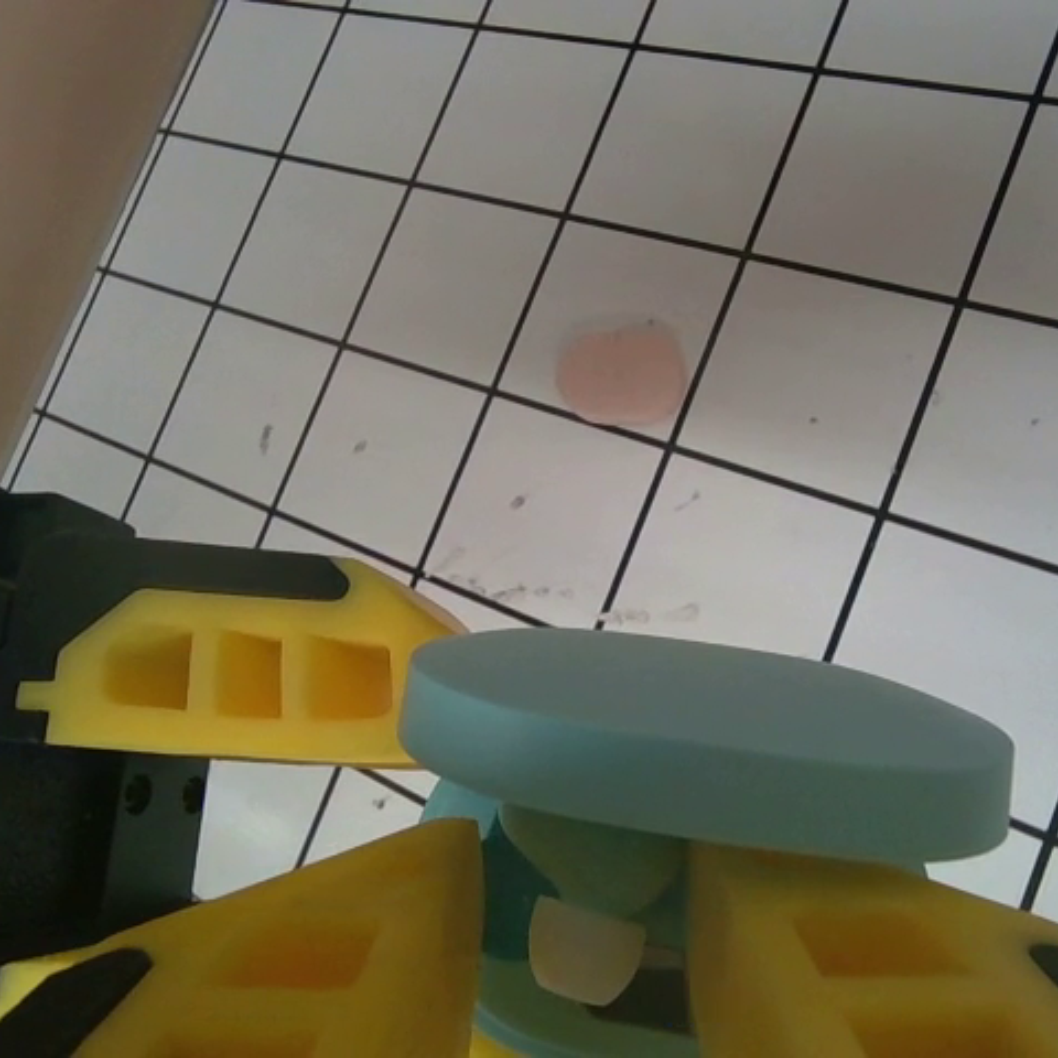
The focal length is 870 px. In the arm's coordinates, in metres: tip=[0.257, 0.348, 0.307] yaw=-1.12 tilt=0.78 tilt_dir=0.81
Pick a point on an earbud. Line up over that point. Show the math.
Earbud: pixel (611, 860)
Spot straight below the gripper: (585, 859)
Gap right in the picture ≈ 0.005 m
Gap up in the picture ≈ 0.000 m
Picture right, in the arm's axes = (cos(yaw), sin(yaw)) = (cos(-1.12), sin(-1.12)) = (0.436, -0.900)
Picture up, in the arm's axes = (-sin(yaw), cos(yaw)) = (0.900, 0.436)
Move = gap right × picture right + gap up × picture up = 0.005 × (0.436, -0.900) + 0.000 × (0.900, 0.436) = (0.002, -0.005) m
New position = tip + move = (0.257, 0.348) + (0.002, -0.005) = (0.259, 0.343) m
Length of the move = √(0.002² + (-0.005)²) = 0.005 m
Lined up already (within 0.02 m)? 0.005 < 0.02, so yes
